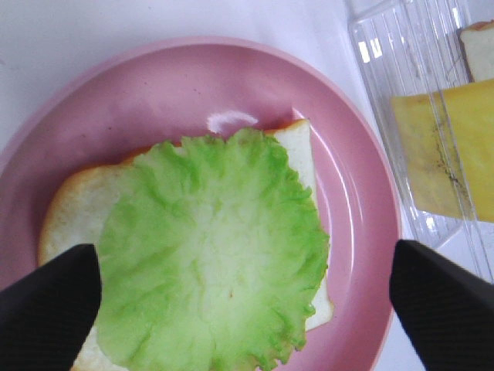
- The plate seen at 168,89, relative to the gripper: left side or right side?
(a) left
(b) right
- (a)
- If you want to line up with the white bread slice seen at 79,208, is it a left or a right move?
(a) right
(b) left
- (b)
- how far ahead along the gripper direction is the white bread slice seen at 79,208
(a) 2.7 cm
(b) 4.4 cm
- (a)
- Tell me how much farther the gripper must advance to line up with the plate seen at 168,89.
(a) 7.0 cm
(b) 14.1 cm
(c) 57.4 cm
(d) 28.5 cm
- (a)
